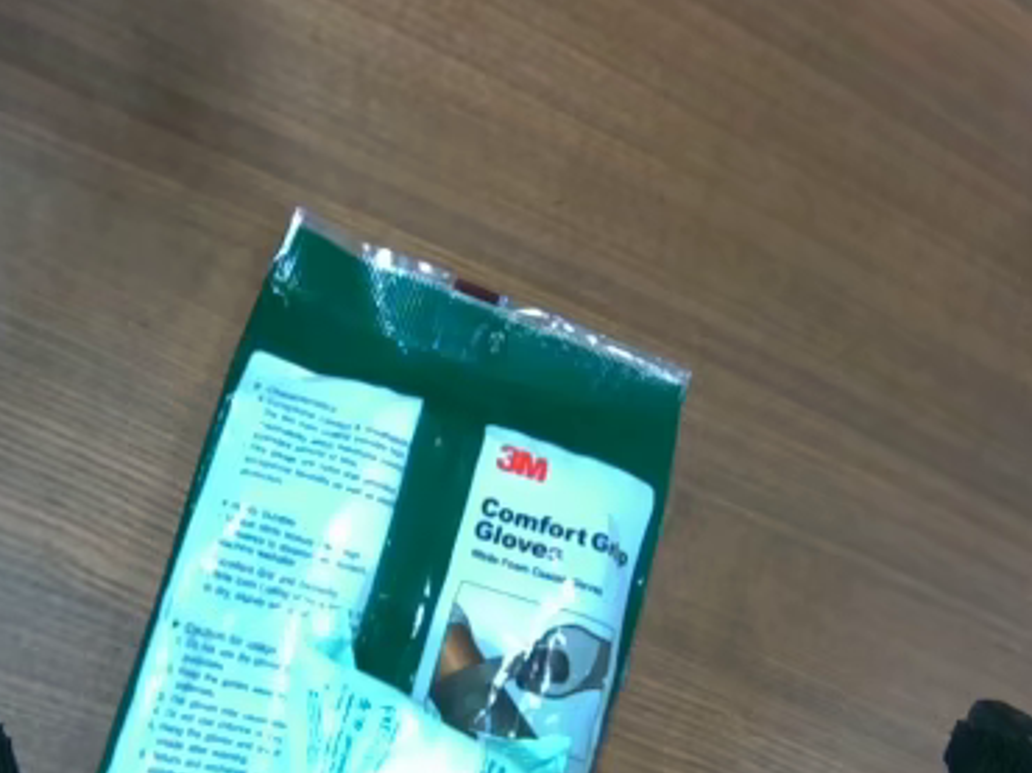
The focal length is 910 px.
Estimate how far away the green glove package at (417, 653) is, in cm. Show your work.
Actual span ≈ 12.9 cm
Edges: (169, 572), (606, 716)
Apparent span = √((606 − 169)² + (716 − 572)²) = 460 px
Distance = focal length × actual span / apparent span = 910 × 12.9 / 460 = 25.5 cm
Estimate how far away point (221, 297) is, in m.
0.27
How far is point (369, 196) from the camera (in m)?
0.29
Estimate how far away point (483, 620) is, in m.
0.26
